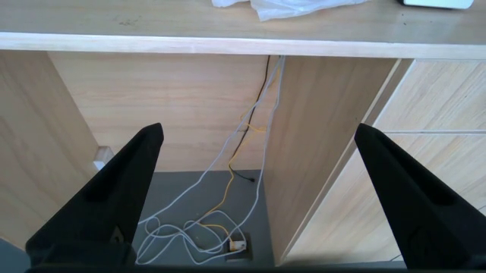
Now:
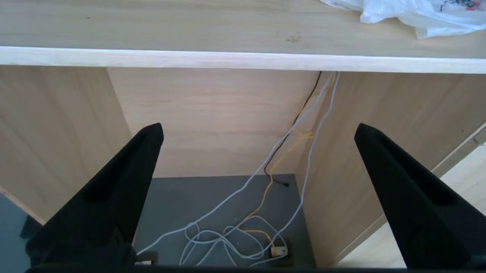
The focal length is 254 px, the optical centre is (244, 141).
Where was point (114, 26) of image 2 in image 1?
out of view
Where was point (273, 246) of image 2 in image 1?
[231, 240]
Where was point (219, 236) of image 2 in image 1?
[178, 231]
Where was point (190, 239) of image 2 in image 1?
[149, 233]
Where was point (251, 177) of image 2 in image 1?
[217, 173]
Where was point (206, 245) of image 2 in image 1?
[164, 239]
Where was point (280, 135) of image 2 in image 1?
[240, 129]
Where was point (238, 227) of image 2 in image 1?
[199, 222]
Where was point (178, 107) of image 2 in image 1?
[132, 101]
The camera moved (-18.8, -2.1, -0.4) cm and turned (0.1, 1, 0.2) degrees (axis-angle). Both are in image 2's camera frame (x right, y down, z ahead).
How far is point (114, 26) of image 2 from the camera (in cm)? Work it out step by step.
In image 1: out of view, so can't triangulate
Estimated depth ≈ 24.9 cm
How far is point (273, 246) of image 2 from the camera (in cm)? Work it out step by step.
In image 1: (231, 240)
Lens distortion: small
Corrected for the turn = (231, 240) rotated by (-0.1, -1, -0.2) degrees = (227, 241)
Disparity in x = 227 - 273 = -46 px
Pixels from centre = 227 - 244 = -17 px
Depth = (focal length × move right - pixels from centre × move ahead) / disparity = (254 × (-18.8) - (-17) × (-0.4)) / (-46) = (-4775.2 - 6.8) / (-46) = -4782 / (-46) = 104.0 cm
